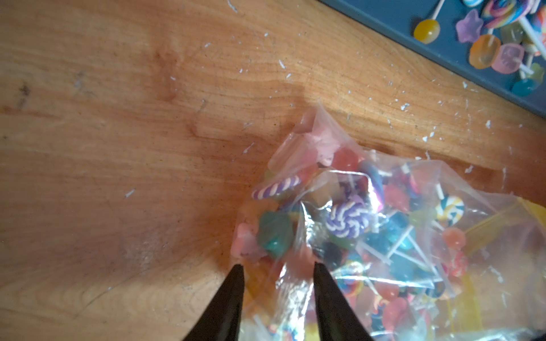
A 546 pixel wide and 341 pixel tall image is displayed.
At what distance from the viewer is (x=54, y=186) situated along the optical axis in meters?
0.092

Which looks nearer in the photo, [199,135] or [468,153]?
[199,135]

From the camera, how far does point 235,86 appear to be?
11.3 centimetres

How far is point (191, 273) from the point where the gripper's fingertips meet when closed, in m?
0.054

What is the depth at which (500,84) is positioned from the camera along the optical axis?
16.9cm

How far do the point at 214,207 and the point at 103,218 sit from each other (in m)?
0.055

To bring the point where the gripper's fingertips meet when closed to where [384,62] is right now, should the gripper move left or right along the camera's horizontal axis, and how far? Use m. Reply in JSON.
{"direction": "right", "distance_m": 0.079}

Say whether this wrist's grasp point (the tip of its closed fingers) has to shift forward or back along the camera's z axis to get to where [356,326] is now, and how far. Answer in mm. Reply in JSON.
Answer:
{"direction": "back", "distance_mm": 34}

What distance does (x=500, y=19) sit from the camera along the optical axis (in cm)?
14.6

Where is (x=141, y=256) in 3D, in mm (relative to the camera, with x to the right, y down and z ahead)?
(-74, 47, 105)

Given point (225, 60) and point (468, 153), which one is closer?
point (225, 60)

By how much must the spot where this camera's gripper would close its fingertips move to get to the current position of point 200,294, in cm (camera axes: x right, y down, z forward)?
(-4.6, 2.3, 2.0)

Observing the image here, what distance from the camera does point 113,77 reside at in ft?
0.315

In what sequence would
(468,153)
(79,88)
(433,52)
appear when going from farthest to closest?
(468,153), (433,52), (79,88)

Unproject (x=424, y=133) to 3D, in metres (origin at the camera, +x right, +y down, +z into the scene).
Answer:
(0.121, -0.024, 0.157)

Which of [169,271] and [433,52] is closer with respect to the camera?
[169,271]

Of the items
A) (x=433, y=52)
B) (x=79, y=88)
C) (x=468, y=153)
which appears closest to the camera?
(x=79, y=88)

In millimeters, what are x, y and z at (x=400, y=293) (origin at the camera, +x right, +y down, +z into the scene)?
(79, 77, 122)

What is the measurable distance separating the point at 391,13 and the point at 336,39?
46 millimetres

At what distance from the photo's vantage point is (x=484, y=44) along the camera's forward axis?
15.2 cm

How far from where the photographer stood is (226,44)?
0.110 meters

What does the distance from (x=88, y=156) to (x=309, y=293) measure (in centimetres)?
12.6

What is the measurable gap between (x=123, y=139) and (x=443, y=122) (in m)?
0.230

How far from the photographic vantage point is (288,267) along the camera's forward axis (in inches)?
3.49

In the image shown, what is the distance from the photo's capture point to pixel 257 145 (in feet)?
0.390

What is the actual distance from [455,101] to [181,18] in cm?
21.5

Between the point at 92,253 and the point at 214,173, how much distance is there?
7.1cm
